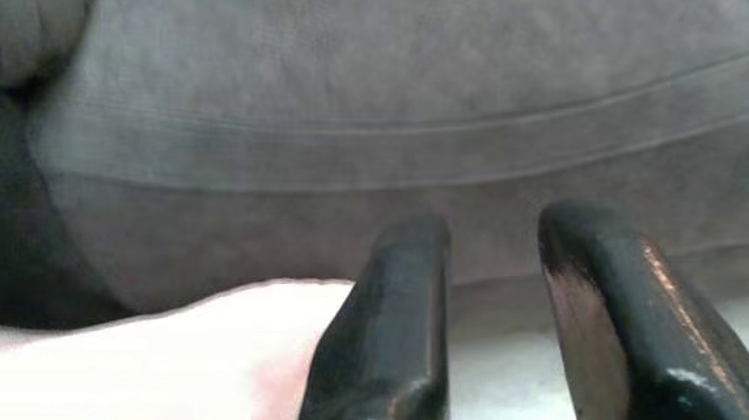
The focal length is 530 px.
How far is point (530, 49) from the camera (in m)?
0.341
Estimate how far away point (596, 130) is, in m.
0.360
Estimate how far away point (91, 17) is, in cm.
32.6
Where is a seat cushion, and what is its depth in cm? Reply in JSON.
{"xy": [254, 85], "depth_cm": 31.7}
